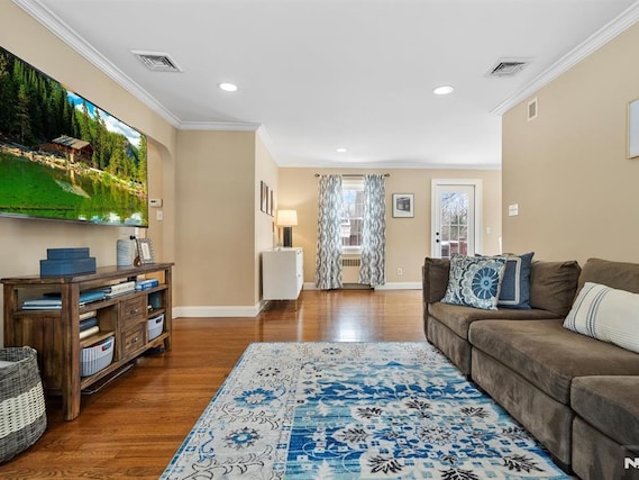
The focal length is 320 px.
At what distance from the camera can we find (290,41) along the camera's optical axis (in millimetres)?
2333

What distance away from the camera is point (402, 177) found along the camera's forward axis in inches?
253

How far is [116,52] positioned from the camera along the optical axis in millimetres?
2574

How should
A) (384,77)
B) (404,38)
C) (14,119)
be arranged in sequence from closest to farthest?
(14,119)
(404,38)
(384,77)

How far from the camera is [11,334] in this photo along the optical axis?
1.84 m

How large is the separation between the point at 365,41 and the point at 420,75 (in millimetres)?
733

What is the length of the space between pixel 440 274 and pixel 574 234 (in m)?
1.09

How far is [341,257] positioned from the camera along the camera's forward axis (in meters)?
6.39

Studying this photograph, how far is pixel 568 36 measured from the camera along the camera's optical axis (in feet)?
7.26

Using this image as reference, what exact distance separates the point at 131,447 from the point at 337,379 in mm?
1254

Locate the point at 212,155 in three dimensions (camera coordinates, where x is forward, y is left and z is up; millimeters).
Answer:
(4197, 1366, 1085)

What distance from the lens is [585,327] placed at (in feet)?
5.68

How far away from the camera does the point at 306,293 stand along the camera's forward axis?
5915mm

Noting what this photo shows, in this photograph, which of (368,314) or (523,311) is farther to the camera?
(368,314)

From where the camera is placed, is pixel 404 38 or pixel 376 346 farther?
pixel 376 346

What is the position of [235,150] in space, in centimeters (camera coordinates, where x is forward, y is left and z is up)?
(419, 108, 116)

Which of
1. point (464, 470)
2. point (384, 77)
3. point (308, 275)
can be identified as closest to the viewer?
point (464, 470)

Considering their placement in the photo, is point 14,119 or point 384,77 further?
point 384,77

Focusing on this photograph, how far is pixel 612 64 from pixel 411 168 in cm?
429

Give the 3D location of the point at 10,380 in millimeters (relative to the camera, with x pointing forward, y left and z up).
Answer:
(1506, 1385, -633)

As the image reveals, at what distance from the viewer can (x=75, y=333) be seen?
6.05 feet

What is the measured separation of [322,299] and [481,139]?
137 inches

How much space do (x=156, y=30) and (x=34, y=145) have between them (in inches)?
43.6
